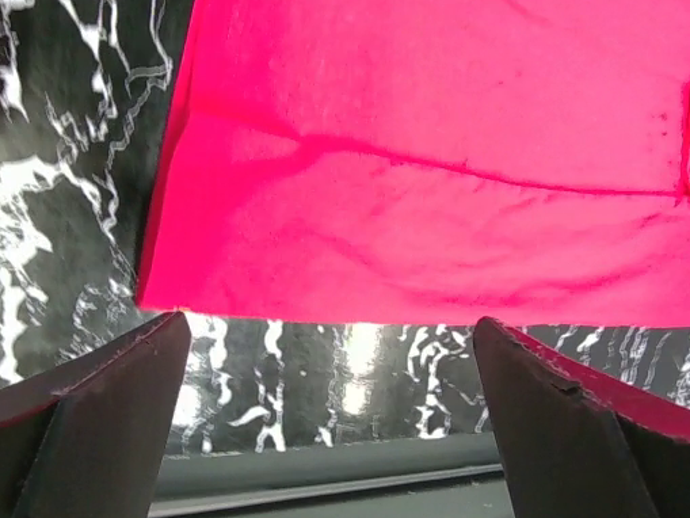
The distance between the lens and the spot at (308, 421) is 34.0 cm.
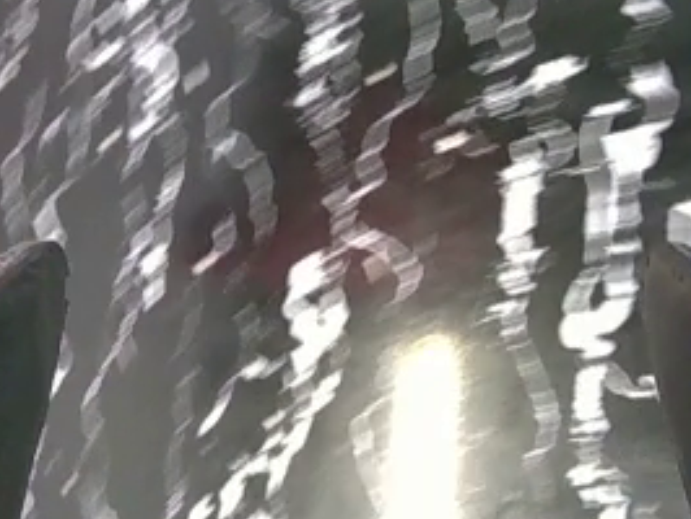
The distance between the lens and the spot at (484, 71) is 45.3 cm.
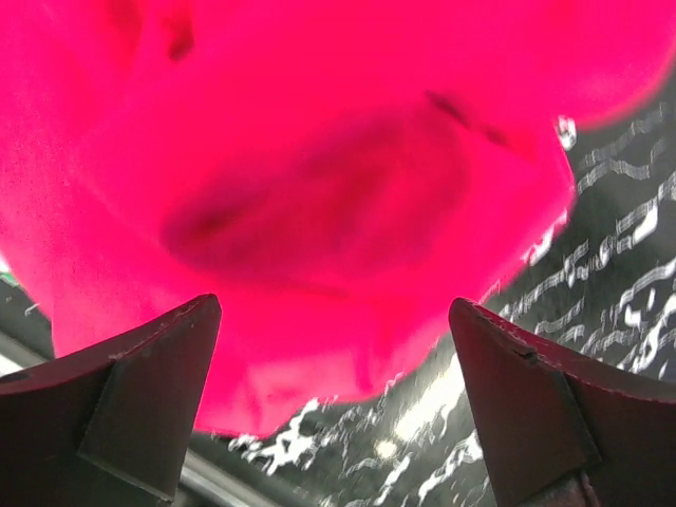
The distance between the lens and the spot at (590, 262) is 32.6 cm.
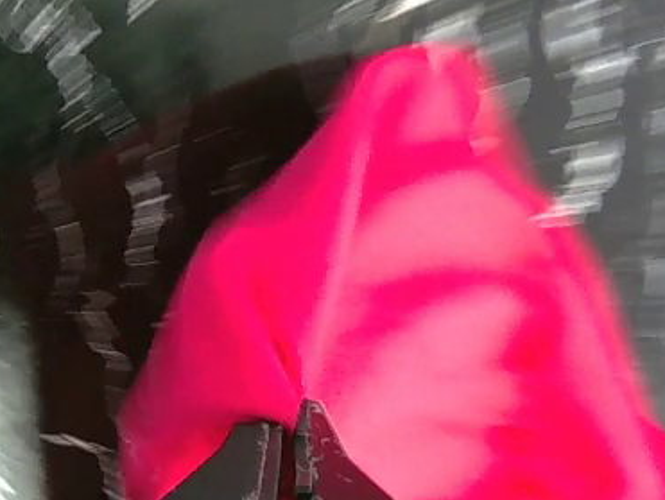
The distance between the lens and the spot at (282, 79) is 25.0 cm.
